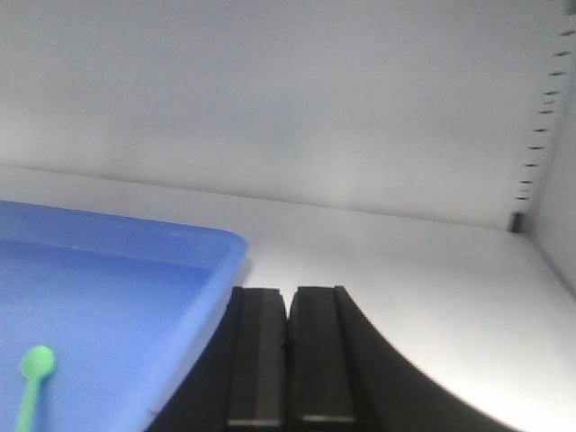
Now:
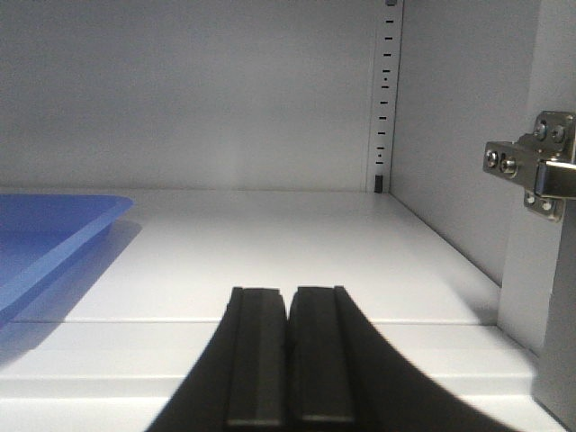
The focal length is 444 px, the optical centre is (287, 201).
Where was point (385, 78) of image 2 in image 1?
[547, 102]
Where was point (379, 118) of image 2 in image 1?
[530, 148]
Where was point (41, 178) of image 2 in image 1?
[160, 176]
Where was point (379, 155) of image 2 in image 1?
[523, 189]
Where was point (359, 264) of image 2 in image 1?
[500, 369]
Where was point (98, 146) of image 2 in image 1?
[215, 150]
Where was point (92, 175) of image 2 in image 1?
[207, 179]
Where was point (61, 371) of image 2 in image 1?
out of view
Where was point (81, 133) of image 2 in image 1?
[200, 137]
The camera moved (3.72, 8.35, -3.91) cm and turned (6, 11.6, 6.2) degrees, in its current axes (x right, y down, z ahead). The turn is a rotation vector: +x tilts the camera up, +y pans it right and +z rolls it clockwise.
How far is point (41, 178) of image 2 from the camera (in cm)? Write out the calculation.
Same point in image 1: (160, 176)
Lens distortion: small
Without the rotation = (160, 176) rotated by (-6, -11.6, -6.2) degrees = (56, 243)
Parallax in y = 243 - 178 = 65 px
Pixels from centre = 243 - 201 = 42 px
Depth = (focal length * move down - pixels from centre * move ahead) / parallax = (444 * 8.35 - 42 * (-3.91)) / 65 = (3707.4 - (-164.22)) / 65 = 3871.62 / 65 = 59.6 cm
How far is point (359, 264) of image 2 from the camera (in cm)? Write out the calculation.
Same point in image 1: (500, 369)
Lens distortion: small
Without the rotation = (500, 369) rotated by (-6, -11.6, -6.2) degrees = (423, 390)
Parallax in y = 390 - 264 = 126 px
Pixels from centre = 390 - 201 = 189 px
Depth = (focal length * move down - pixels from centre * move ahead) / parallax = (444 * 8.35 - 189 * (-3.91)) / 126 = (3707.4 - (-738.99)) / 126 = 4446.39 / 126 = 35.3 cm
